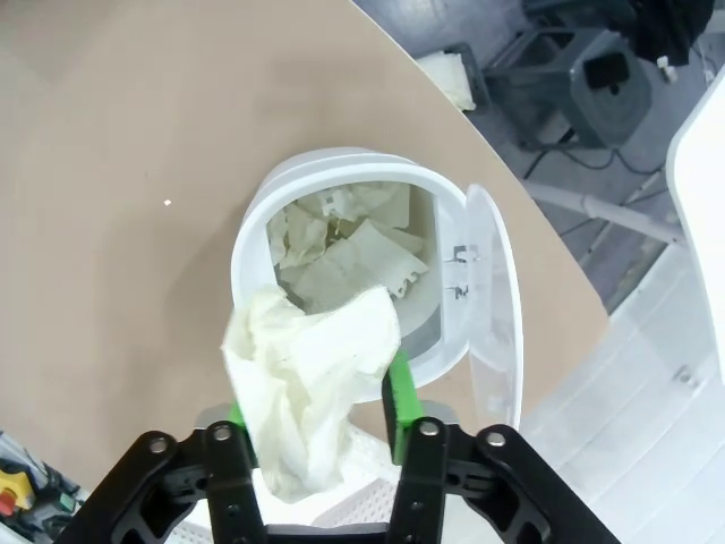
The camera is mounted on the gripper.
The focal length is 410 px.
Question: Estimate the distance from the camera to pixel (279, 363). Answer in a sentence.
Answer: In camera coordinates, pixel (279, 363) has a depth of 12.2cm.

Question: Estimate the distance from the camera to pixel (537, 36). Answer in a sentence.
Answer: In camera coordinates, pixel (537, 36) has a depth of 99.7cm.

Question: Estimate the distance from the camera to pixel (70, 188). Answer in a sentence.
Answer: In camera coordinates, pixel (70, 188) has a depth of 27.5cm.

Question: Estimate the distance from the camera to pixel (622, 508). Answer in a sentence.
Answer: In camera coordinates, pixel (622, 508) has a depth of 98.1cm.

Question: Estimate the distance from the camera to pixel (153, 312). Answer in a sentence.
Answer: In camera coordinates, pixel (153, 312) has a depth of 32.9cm.

